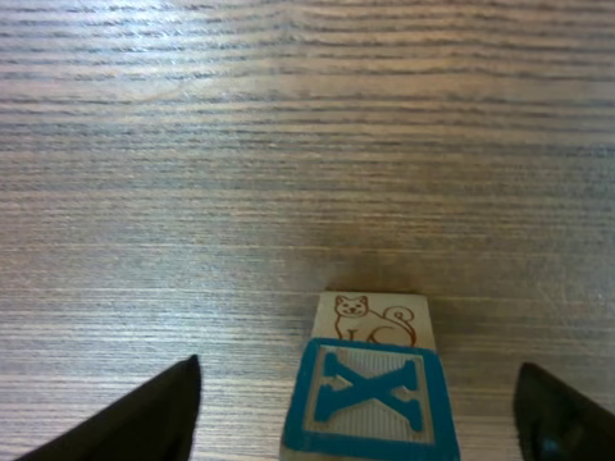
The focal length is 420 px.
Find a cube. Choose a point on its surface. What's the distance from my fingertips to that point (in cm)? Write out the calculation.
Where the fingertips would meet: pixel (356, 382), depth ≈ 9.5 cm
Cube: pixel (370, 411), depth ≈ 7.6 cm
Ahead = object depth − fingertip depth = 7.6 − 9.5 = -1.9 cm
Right of the fingertips ≈ 0.3 cm
Down from the fingertips ≈ -0.2 cm
Total distance = √(ahead² + right² + down²) = √((-1.9)² + 0.3² + (-0.2)²) = 1.9 cm
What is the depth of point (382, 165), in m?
0.109
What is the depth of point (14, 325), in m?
0.136
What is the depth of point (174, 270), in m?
0.124
